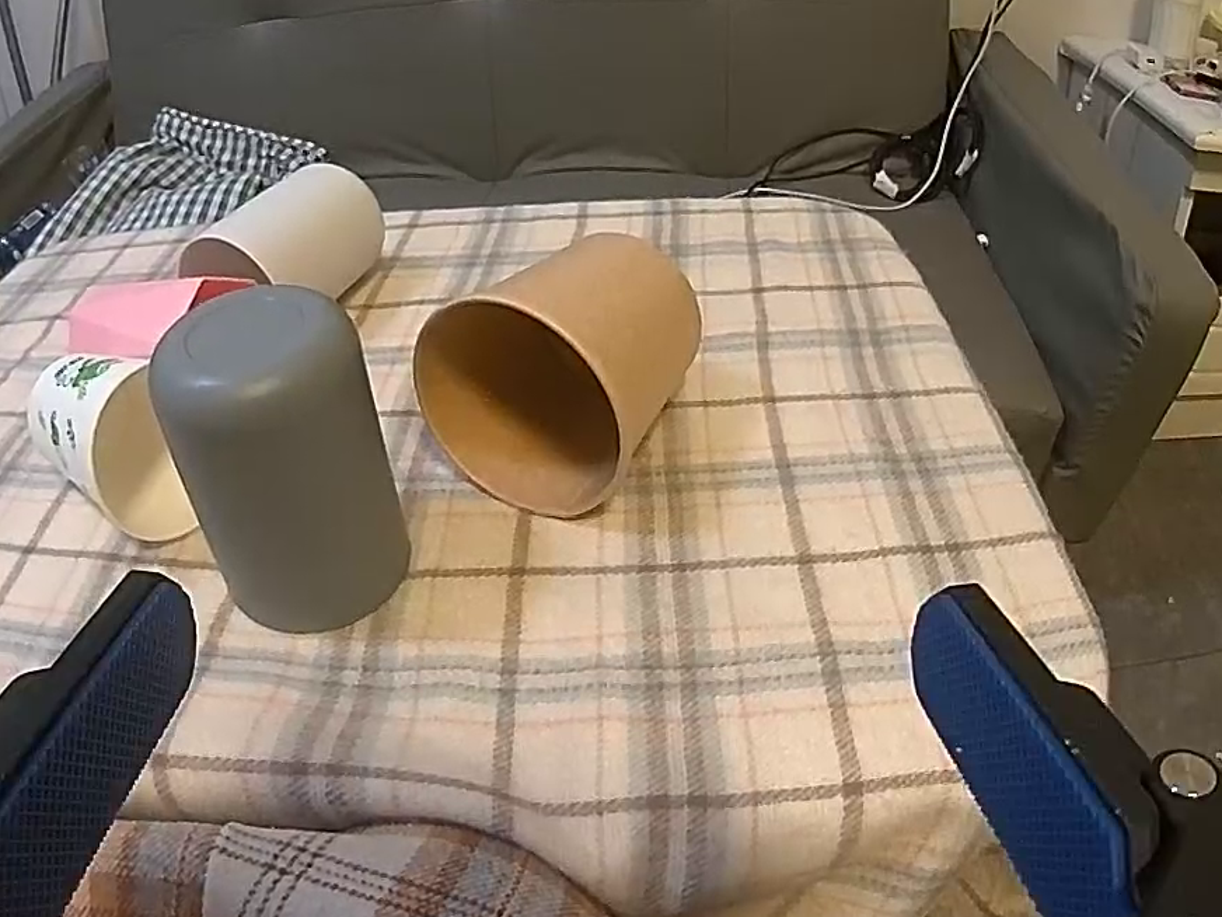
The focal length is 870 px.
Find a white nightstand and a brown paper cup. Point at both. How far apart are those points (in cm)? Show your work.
White nightstand: at (1207, 166), depth ≈ 75.9 cm
Brown paper cup: at (545, 375), depth ≈ 37.4 cm
Offset across the image ≈ 76.6 cm
Depth offset = 75.9 - 37.4 = 38.5 cm
Straight-line distance = √(offset across the image² + depth offset²) = √(76.6² + 38.5²) = 85.7 cm
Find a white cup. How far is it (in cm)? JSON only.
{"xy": [94, 426], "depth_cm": 27.9}
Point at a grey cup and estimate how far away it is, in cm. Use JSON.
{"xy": [265, 407], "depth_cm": 23.3}
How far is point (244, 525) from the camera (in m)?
0.251
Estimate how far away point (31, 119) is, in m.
1.029
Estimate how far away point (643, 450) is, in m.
0.350
